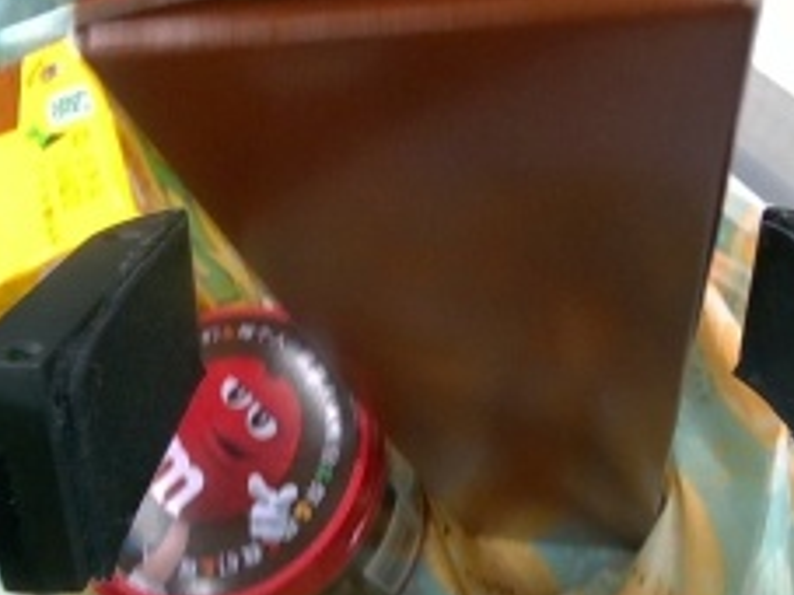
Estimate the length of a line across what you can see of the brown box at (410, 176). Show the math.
Real span ≈ 5.3 cm
Endpoints: (183, 176), (725, 176)
Span in the image = 725 - 183 = 542 px
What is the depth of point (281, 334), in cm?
16.8
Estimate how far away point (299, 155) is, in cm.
7.4
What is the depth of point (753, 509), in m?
0.138
